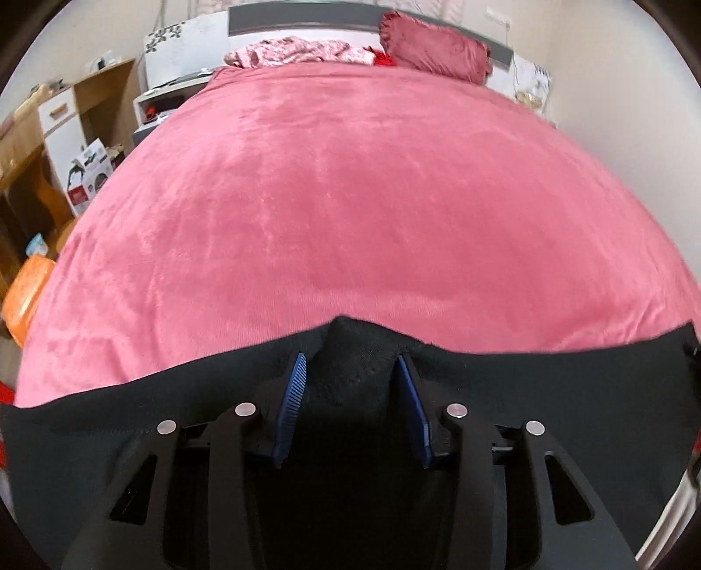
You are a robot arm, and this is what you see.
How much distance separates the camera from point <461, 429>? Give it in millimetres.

~64 millimetres.

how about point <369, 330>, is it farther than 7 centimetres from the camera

Yes.

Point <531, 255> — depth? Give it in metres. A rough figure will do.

~0.20 metres.

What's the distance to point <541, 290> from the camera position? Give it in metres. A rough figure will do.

~0.18 metres.

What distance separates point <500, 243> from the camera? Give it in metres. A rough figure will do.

~0.20 metres.

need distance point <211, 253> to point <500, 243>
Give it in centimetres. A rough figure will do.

~22 centimetres.

